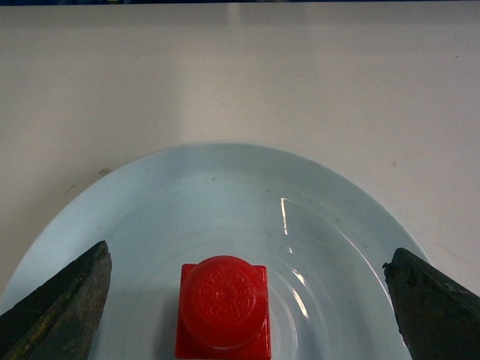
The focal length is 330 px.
Prompt: Which horizontal and vertical shift centers the end effector on the red block?
Response: Lining up the fingers on the red block means moving them 8 millimetres left and 10 millimetres down.

Prompt: By how much should the gripper move forward to bring its tips level with the pale blue plate?
Response: Along where the gripper points, the separation between its tips and the pale blue plate is 69 millimetres.

Prompt: How far off is the red block from whoever took this picture?
Response: Along the camera's viewing axis, the red block is 95 millimetres out.

Prompt: How far should the hand move laterally to line up with the pale blue plate?
Response: Compared with the fingertips, the pale blue plate sits off to the side by 23 millimetres left.

